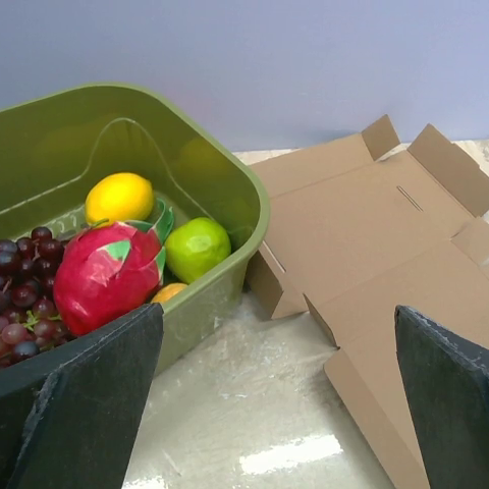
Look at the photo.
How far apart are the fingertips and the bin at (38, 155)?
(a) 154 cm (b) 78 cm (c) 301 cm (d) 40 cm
d
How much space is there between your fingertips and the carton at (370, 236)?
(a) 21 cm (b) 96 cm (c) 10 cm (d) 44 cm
d
